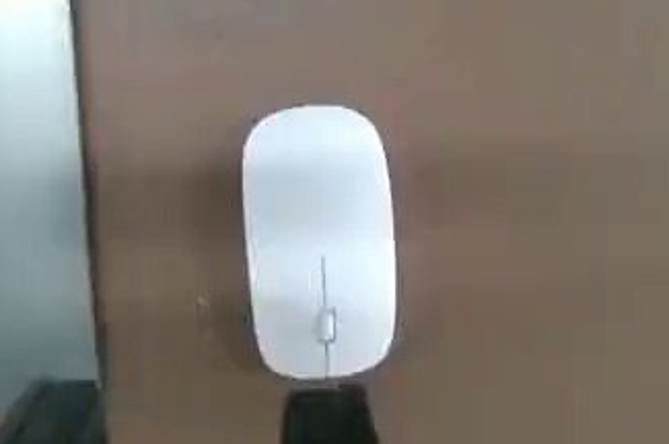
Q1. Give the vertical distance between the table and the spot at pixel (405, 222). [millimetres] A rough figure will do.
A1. 0

